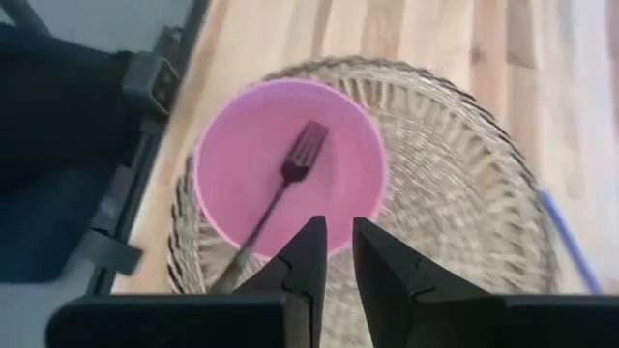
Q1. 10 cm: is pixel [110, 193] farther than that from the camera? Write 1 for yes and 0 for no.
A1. 1

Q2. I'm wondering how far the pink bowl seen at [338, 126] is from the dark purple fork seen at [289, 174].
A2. Roughly 6.2 cm in a straight line.

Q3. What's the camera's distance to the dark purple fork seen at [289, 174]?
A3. Maybe 28.4 cm.

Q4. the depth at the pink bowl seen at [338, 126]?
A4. I'd say 28.3 cm.

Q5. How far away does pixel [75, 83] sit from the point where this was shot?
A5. The camera is 32.7 cm from pixel [75, 83].

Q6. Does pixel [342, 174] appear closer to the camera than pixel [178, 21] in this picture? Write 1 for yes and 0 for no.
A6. 1

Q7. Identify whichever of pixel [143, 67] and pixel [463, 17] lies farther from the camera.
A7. I think pixel [463, 17].

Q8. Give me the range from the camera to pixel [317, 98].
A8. Looks like 26.8 cm.

